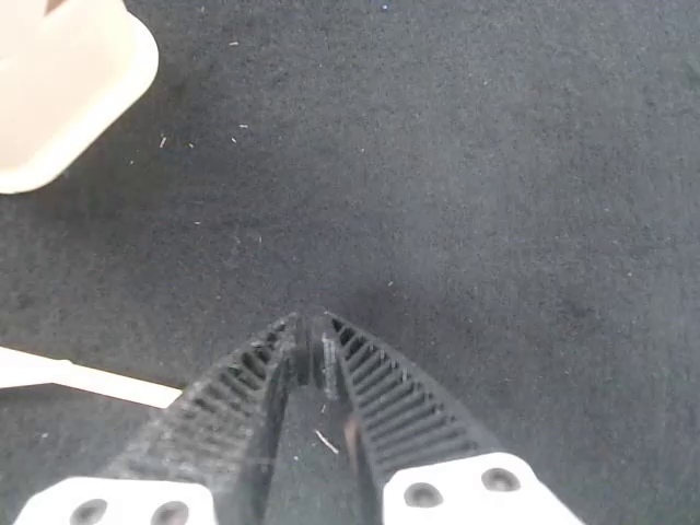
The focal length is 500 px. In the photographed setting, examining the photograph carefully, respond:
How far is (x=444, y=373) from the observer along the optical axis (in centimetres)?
15.2

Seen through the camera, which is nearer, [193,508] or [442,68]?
[193,508]

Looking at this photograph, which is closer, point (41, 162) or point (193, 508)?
point (193, 508)

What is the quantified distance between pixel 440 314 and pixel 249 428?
0.081 m

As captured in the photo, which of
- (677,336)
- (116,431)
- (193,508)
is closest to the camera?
(193,508)

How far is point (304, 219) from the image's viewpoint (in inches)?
6.15

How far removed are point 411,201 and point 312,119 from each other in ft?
0.139

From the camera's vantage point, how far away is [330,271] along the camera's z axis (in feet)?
0.505

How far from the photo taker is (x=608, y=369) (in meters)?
0.158

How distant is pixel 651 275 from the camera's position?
16.6cm

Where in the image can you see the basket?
(66, 77)

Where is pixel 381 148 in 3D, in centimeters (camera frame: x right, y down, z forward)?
(1.2, -3.5, 16.4)

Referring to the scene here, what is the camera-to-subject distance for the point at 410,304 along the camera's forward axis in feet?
0.508

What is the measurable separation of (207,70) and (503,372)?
13.4cm

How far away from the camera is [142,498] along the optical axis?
72 mm

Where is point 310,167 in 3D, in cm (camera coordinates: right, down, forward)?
(-1.1, -2.8, 16.0)

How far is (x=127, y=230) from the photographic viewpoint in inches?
5.88

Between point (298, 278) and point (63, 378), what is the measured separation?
0.071 meters
